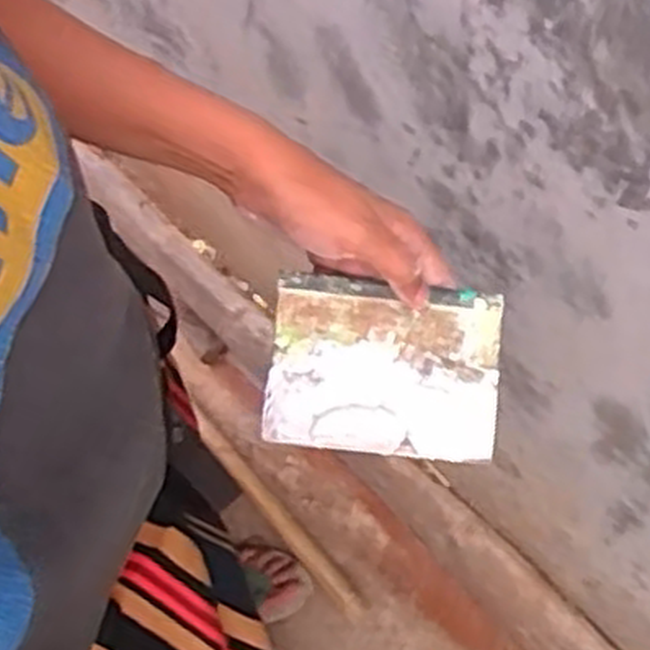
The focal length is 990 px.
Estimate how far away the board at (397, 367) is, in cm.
50.2
